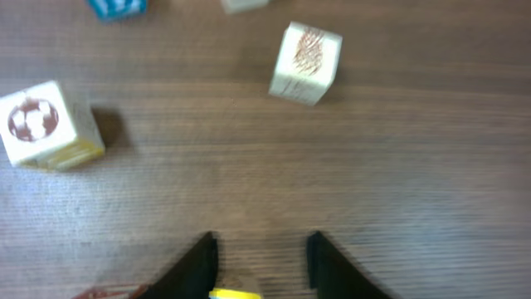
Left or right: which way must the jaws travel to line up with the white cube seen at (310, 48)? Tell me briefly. From what I can see, right.
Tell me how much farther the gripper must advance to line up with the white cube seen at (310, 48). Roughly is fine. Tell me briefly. The white cube seen at (310, 48) is 0.08 metres ahead.
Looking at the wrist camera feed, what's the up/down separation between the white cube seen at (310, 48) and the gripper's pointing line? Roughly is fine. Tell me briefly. Estimate: 0.06 metres up.
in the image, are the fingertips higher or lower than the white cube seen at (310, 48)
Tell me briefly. In the image, the fingertips appear lower than the white cube seen at (310, 48).
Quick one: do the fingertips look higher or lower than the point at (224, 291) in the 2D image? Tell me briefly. The fingertips are higher in the 2D image.
